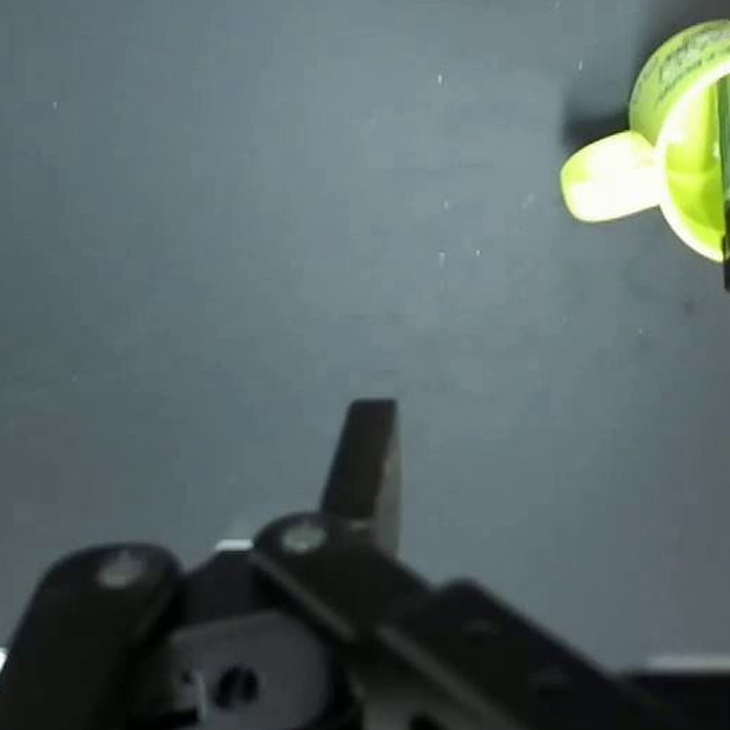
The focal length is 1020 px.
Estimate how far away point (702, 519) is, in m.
0.576
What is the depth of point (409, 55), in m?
0.474
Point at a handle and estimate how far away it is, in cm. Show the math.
Position in the image: (610, 179)
Opposite edges: (563, 193), (656, 164)
Apparent span = sqrt((656 - 563)^2 + (193 - 164)^2) = 97 px
Real span: about 4.0 cm
Distance from the camera = focal length * real span / apparent span = 1020 * 4.0 / 97 = 42.1 cm
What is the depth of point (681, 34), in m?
0.464
